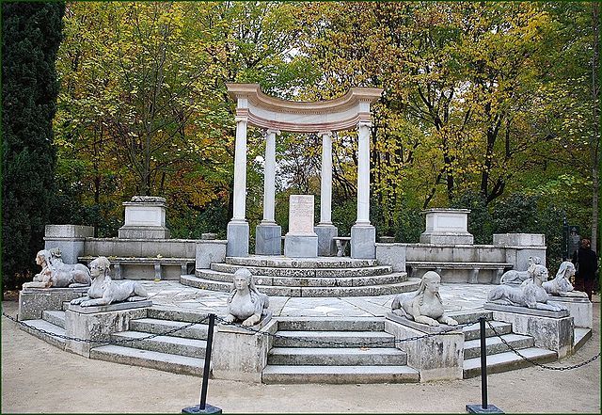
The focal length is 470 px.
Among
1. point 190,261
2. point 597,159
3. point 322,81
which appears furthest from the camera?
point 322,81

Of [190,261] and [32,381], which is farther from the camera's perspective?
[190,261]

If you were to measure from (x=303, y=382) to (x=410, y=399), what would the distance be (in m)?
1.35

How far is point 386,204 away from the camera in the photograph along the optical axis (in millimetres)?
18531

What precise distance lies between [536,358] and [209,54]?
51.7 feet

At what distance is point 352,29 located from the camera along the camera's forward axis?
64.5ft

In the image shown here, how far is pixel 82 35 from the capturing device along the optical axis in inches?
653

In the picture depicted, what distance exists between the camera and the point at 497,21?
18.5 meters

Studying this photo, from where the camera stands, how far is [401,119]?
18672mm

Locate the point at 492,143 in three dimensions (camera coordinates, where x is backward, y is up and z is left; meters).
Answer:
(-19.02, 2.59, -7.76)

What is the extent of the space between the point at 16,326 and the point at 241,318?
17.6 ft

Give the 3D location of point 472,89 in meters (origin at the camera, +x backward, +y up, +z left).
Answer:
(-18.42, 4.62, -6.74)

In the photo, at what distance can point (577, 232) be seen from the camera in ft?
50.2

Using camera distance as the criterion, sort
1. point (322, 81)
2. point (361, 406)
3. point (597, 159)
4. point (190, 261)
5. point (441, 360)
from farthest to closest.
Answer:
point (322, 81)
point (597, 159)
point (190, 261)
point (441, 360)
point (361, 406)

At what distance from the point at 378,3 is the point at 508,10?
506 cm

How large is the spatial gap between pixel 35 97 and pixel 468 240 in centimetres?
1280

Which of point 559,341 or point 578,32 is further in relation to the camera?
point 578,32

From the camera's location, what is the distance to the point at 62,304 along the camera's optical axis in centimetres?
900

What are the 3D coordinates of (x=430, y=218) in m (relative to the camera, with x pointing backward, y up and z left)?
(-14.39, -0.35, -3.97)

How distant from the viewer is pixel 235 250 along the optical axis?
12461 millimetres

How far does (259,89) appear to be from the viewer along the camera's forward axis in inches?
518

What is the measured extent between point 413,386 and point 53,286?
693 cm

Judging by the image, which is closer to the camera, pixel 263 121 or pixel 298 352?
pixel 298 352
